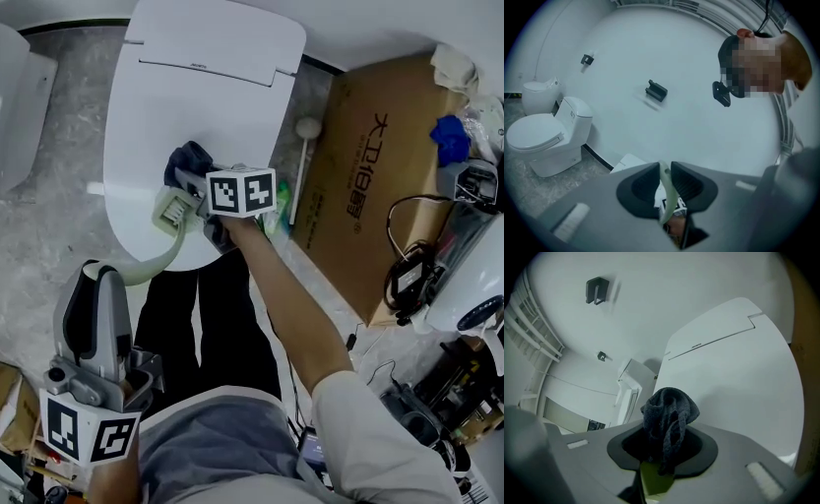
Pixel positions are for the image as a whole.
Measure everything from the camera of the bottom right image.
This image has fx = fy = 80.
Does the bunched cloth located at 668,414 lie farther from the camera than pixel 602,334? No.
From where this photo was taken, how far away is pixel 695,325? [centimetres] About 26.8 centimetres.
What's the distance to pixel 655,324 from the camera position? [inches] About 19.0 inches.
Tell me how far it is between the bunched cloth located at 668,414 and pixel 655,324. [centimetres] About 58.0 centimetres.
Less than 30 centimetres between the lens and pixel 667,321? No.
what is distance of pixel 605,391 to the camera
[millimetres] About 1979 millimetres.
